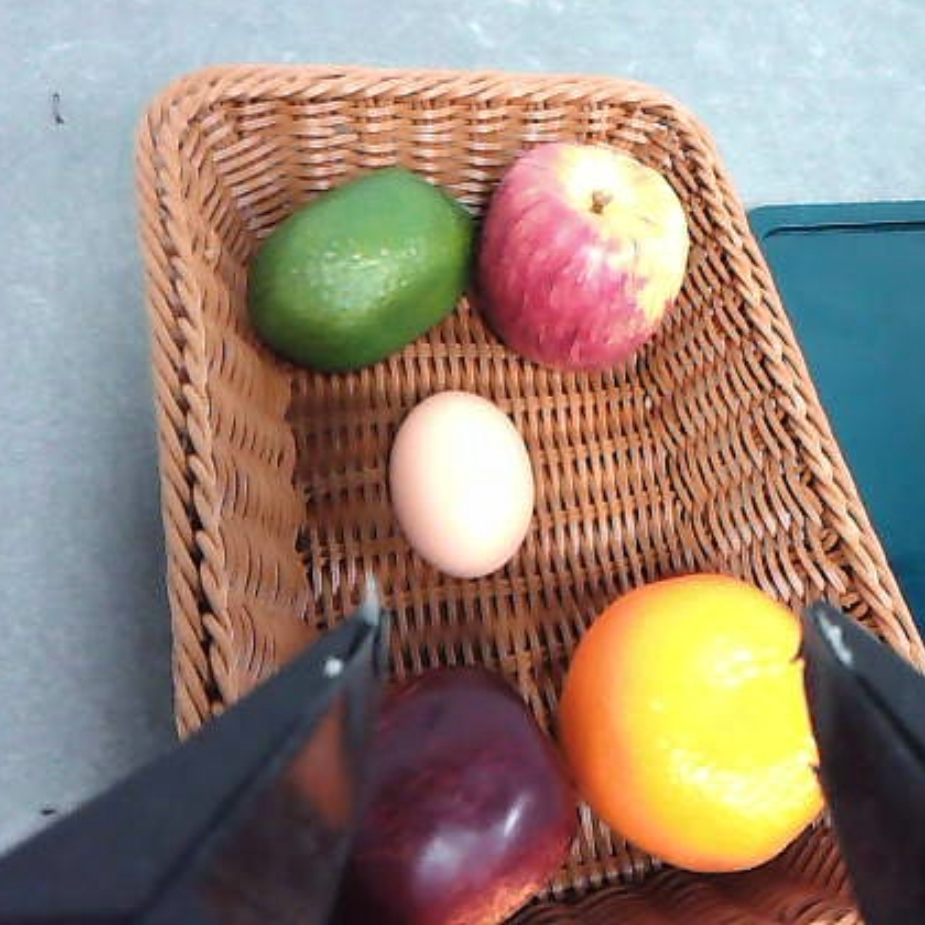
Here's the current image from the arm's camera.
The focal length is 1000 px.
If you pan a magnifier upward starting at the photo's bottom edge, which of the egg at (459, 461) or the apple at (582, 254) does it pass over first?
the egg
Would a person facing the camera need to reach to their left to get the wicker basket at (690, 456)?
yes
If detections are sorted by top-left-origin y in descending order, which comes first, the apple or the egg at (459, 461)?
the egg
